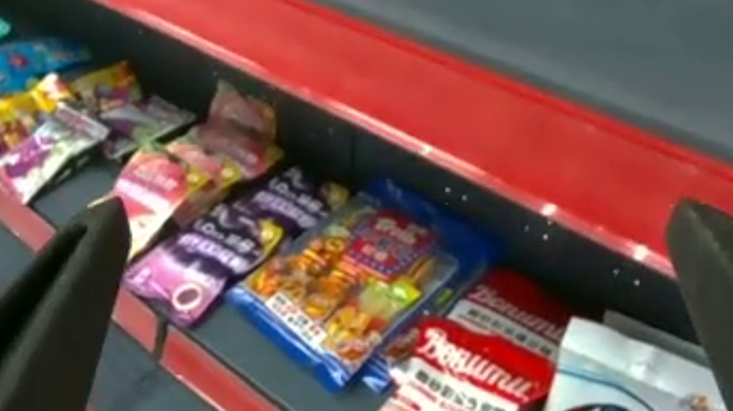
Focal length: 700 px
nearest pick (point [54, 297], point [612, 380]): Point [54, 297]
point [391, 314] camera depth: 671 millimetres
real distance point [248, 126] to point [612, 380]: 563 millimetres
farther from viewpoint point [687, 30] vs point [248, 126]: Point [248, 126]
point [167, 150] z distance from camera: 866 millimetres
point [435, 262] observed depth: 720 millimetres
